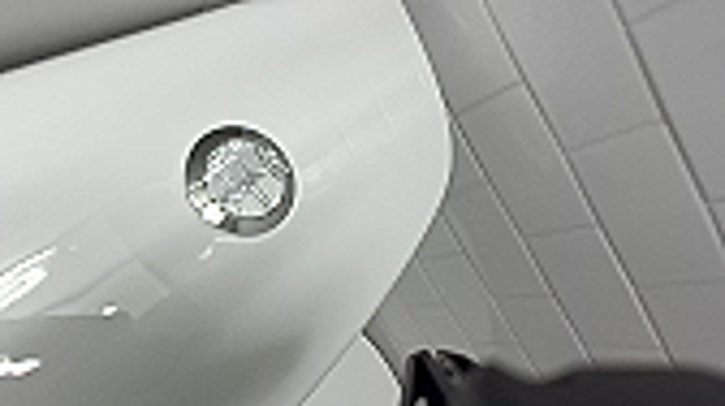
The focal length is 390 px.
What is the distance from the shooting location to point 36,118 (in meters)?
0.156

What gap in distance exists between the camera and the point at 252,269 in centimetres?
19.3

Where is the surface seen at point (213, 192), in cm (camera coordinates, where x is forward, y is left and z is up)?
(19.1, 7.1, 1.1)

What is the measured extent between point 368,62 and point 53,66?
0.189 m

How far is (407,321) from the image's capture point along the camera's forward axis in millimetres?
614

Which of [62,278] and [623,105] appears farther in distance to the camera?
[623,105]

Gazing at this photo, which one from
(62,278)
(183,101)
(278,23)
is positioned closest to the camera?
(62,278)

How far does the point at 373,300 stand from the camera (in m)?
0.236

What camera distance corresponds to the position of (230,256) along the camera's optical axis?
7.40 inches

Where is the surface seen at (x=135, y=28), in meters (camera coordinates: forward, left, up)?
(0.199, 0.115, 0.096)

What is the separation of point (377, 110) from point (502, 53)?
0.470 feet

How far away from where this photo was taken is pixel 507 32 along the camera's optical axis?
0.327 metres

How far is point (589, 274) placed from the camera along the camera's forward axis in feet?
1.285

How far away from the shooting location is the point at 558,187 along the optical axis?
366 mm

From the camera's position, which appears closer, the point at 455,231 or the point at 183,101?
the point at 183,101

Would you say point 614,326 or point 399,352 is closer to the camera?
point 614,326

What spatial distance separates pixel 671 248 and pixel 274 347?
1.140 feet

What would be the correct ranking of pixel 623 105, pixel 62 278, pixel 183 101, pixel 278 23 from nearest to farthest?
pixel 62 278 → pixel 183 101 → pixel 278 23 → pixel 623 105

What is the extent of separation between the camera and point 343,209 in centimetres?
23.7

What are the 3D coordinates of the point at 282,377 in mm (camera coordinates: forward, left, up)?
(192, 37, -81)

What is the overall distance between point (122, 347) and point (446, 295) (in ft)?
1.439

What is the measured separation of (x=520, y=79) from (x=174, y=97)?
283 millimetres

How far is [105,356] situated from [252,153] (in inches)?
4.49
